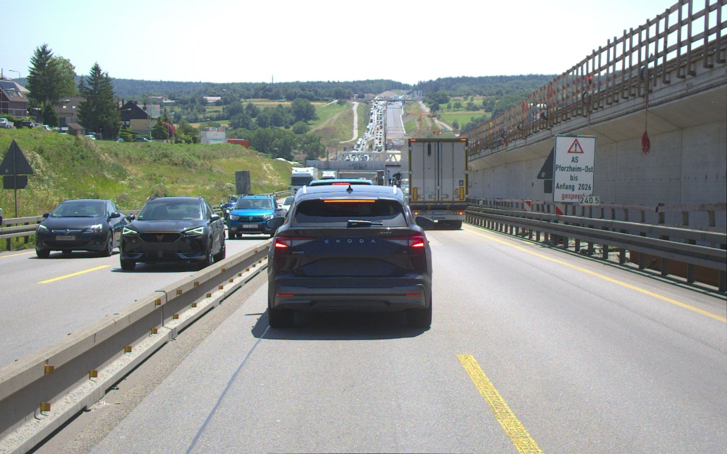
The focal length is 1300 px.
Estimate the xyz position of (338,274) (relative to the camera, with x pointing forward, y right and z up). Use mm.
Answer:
(13394, -230, -538)

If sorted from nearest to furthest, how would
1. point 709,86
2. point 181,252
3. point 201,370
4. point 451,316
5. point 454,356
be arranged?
point 201,370 < point 454,356 < point 451,316 < point 181,252 < point 709,86

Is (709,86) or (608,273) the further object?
(709,86)

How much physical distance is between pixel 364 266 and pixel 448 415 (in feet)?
15.5

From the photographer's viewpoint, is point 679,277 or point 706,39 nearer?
point 679,277

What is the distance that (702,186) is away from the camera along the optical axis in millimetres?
36243

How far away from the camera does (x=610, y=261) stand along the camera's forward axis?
28.4 m

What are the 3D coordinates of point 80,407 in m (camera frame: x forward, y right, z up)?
(8.67, -1.87, -1.23)

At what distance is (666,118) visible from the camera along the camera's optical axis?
38.2 meters

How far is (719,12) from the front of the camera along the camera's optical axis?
98.0 ft

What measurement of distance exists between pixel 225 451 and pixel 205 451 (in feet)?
0.37

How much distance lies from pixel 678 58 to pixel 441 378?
2547 centimetres

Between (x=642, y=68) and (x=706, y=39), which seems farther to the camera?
(x=642, y=68)

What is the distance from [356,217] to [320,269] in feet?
2.15

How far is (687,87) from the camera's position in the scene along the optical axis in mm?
33774

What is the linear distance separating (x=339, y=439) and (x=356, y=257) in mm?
5374

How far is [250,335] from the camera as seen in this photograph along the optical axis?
13860 millimetres

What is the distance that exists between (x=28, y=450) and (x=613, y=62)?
128 feet

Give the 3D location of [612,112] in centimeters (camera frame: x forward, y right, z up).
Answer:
(4463, 867, 375)

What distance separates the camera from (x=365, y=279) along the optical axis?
1344 cm

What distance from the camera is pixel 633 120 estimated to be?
137 feet

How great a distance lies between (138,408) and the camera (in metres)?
9.26

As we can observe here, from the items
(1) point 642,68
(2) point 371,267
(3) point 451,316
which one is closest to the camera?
(2) point 371,267
